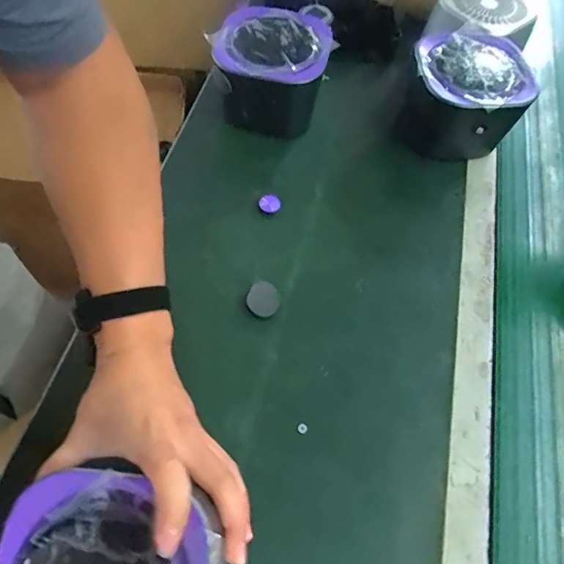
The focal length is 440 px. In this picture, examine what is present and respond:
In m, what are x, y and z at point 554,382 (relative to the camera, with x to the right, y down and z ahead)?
(0.296, 0.110, 0.481)

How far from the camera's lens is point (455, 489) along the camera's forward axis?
16.20 inches

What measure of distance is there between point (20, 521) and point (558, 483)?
0.462 m

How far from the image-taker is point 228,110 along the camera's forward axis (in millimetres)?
591

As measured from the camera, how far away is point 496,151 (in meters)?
0.629

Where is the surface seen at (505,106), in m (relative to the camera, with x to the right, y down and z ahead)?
(0.256, -0.201, 0.507)

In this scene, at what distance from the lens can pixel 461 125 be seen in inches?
21.45

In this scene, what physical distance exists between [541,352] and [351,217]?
0.274 m

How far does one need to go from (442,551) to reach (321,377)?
0.604 ft

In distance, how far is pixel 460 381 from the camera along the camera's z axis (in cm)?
45.0

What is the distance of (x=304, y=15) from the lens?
0.587m

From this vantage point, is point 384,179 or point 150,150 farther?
point 384,179

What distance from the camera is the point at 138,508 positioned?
0.272m

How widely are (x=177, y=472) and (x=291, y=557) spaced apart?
0.634 ft

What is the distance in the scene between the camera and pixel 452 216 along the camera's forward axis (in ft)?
1.771

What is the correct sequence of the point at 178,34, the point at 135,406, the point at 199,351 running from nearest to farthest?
the point at 135,406
the point at 199,351
the point at 178,34

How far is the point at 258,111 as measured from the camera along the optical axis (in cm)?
57.7

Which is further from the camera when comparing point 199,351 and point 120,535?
point 199,351

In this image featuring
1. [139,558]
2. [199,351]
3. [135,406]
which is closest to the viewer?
[139,558]

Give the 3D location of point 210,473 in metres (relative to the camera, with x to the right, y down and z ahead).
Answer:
(-0.049, 0.130, 0.301)

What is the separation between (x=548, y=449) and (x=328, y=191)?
0.385 m

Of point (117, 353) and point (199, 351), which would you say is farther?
point (199, 351)

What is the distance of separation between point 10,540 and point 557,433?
19.13 inches
